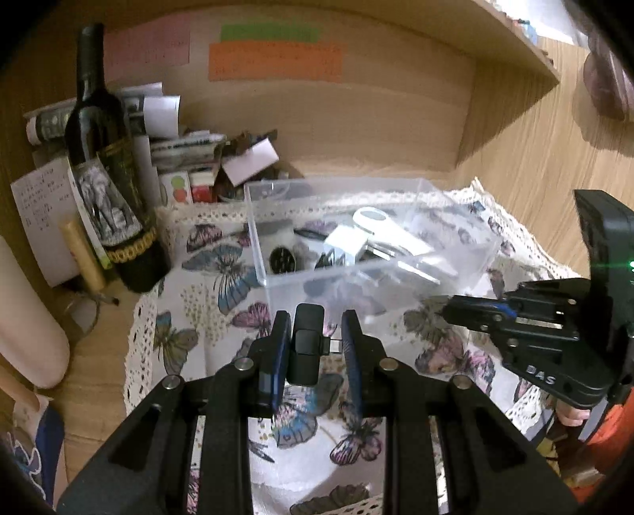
(1) Depth estimate for the point at (333, 228), please. (Unit: millimetres)
Solution: about 334 mm
(2) In the actual world, the point at (371, 133) is how far from the point at (135, 207)? (Unit: millimetres)
Solution: about 387 mm
(3) camera-to-point at (340, 149) minus camera-to-point at (137, 271)? (Unit: millimetres)
Solution: about 191 mm
(4) The point at (340, 149) is how far from the point at (128, 175)? (Unit: millimetres)
Solution: about 337 mm
